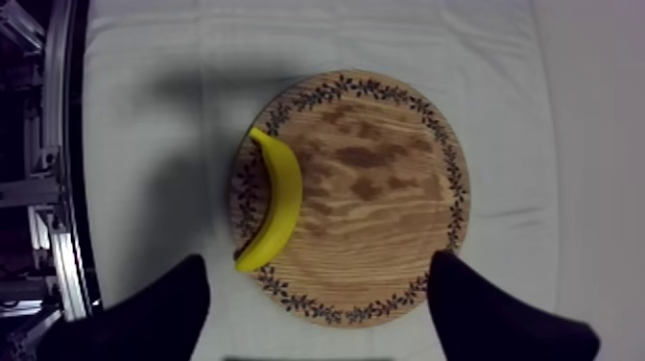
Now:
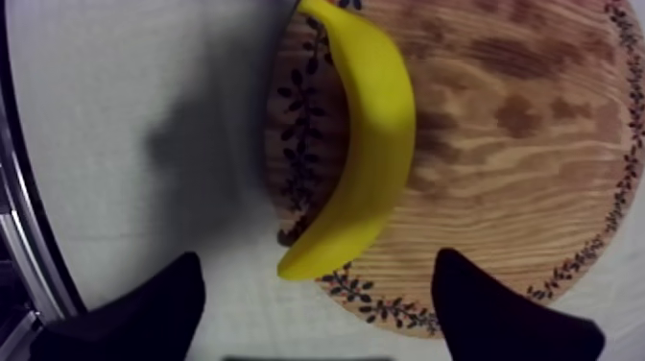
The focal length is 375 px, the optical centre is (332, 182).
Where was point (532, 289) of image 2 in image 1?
[395, 296]
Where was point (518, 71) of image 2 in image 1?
[364, 163]
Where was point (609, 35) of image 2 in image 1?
[426, 135]
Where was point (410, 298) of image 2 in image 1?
[312, 295]
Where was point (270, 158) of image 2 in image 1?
[232, 208]
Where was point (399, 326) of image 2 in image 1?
[307, 315]
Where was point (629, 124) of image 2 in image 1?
[449, 187]
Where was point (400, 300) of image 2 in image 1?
[306, 296]
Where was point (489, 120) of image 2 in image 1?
[347, 191]
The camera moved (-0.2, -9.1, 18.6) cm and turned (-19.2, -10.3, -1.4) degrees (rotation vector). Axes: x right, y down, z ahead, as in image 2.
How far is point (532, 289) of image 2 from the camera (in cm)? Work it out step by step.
Match in image 1: (395, 296)
Lens distortion: too large to triangulate
Depth by eye: about 25.6 cm
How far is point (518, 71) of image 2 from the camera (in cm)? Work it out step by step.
Match in image 1: (364, 163)
Lens distortion: too large to triangulate
Depth by eye: about 20.5 cm
